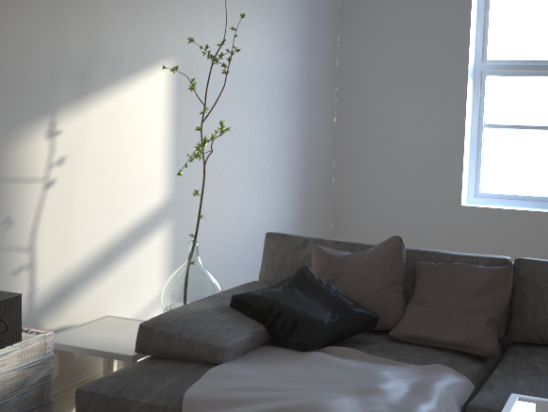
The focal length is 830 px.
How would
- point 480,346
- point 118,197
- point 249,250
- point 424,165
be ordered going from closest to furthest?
point 480,346
point 118,197
point 249,250
point 424,165

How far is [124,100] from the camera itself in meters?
3.61

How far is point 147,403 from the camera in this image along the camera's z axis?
247 cm

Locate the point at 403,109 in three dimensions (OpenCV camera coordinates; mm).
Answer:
(888, -658, 5687)

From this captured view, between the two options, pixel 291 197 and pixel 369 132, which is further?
pixel 369 132

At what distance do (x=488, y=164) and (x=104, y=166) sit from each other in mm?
3112

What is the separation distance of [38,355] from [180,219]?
138 cm

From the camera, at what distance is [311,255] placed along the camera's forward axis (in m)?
3.57

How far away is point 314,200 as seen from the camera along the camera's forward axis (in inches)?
223

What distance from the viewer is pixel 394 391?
2517 millimetres

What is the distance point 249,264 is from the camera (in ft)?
15.8

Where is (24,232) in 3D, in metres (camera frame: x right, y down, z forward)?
(-0.91, 0.10, 3.11)

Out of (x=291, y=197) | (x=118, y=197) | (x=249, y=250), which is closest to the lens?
(x=118, y=197)

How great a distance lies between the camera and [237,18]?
4483 mm

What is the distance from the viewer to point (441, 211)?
18.5ft

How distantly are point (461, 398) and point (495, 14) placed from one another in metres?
3.67

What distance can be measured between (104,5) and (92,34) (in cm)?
15

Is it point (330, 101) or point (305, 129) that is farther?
point (330, 101)

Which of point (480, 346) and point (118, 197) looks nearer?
point (480, 346)

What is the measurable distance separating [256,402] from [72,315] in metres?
1.24

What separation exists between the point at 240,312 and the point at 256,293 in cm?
9

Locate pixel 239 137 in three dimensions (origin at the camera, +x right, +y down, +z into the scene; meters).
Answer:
(-0.19, -0.38, 4.60)

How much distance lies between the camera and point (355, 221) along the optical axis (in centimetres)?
591
